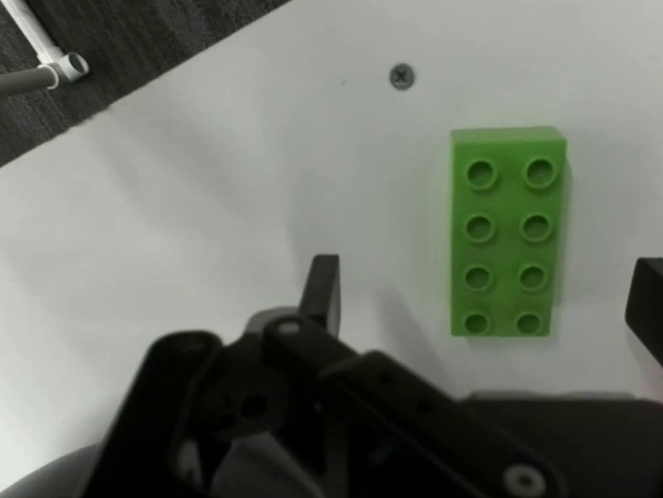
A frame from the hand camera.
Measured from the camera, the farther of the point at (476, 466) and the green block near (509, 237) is the green block near (509, 237).
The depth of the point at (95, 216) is twenty centimetres.
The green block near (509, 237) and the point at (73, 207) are fifteen centimetres apart.
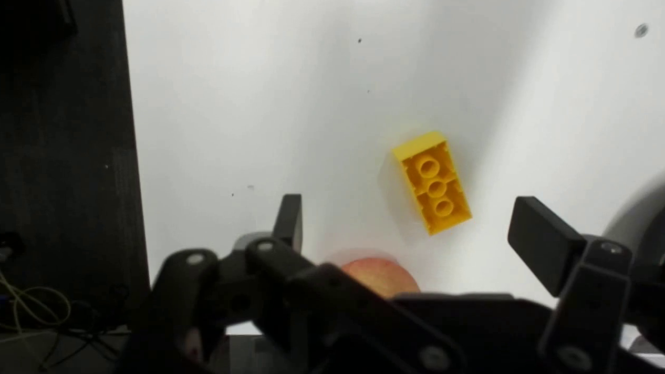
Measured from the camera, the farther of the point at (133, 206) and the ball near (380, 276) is the point at (133, 206).
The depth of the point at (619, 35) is twenty-five centimetres.
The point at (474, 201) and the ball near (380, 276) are nine centimetres apart.
